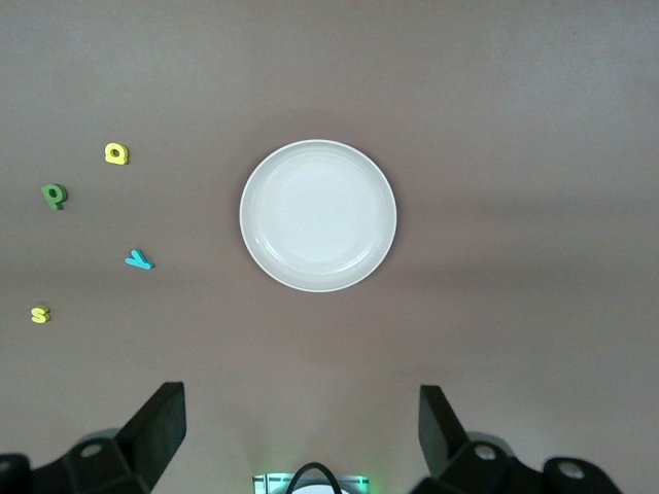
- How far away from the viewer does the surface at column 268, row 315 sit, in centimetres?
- 57.6 centimetres
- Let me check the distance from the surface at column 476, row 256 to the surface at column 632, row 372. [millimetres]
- 317 millimetres
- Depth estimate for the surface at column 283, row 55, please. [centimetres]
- 46.5 centimetres
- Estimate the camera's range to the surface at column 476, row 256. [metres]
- 0.541 metres
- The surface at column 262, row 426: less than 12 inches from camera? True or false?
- False
